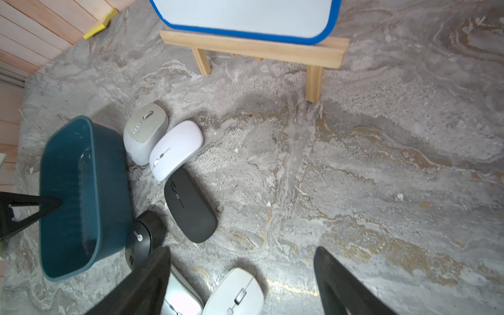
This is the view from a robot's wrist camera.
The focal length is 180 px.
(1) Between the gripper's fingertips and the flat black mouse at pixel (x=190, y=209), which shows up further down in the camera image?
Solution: the gripper's fingertips
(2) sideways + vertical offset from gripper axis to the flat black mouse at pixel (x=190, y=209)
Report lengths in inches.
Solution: left by 3.1 in / down by 3.8 in
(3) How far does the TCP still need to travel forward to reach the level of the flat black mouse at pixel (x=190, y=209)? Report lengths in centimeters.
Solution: 13.7 cm
